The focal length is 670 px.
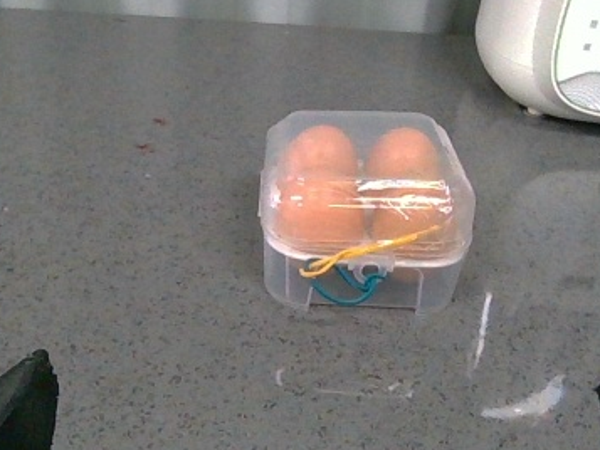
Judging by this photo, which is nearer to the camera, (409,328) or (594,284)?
(409,328)

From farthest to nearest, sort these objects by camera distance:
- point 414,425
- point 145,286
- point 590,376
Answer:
1. point 145,286
2. point 590,376
3. point 414,425

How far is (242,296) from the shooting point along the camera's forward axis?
0.335 m

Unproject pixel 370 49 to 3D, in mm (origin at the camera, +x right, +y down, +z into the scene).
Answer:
(73, -182, 703)

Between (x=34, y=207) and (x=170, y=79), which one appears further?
(x=170, y=79)

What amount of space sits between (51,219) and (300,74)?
309 mm

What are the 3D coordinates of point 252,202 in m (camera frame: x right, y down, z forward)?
(-0.029, -0.014, 0.414)

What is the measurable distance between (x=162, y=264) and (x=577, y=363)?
0.208 m

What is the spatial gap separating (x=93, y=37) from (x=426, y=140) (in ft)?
1.480

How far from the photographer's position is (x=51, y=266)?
13.51 inches

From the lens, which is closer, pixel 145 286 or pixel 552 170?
pixel 145 286

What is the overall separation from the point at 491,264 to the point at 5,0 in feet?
2.104

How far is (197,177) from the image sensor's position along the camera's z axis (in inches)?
17.12

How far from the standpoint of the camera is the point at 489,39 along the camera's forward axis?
22.50 inches

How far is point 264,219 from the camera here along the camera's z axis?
32.0 cm

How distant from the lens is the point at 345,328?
1.053ft

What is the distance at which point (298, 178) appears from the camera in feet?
1.049

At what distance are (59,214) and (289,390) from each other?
0.614 feet

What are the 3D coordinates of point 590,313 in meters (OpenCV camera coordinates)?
(0.147, 0.045, 0.345)

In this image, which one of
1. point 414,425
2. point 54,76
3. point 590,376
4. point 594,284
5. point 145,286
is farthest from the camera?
point 54,76

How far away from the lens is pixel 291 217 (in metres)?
0.312

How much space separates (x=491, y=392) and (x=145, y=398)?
0.147m

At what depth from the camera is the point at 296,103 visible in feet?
1.823
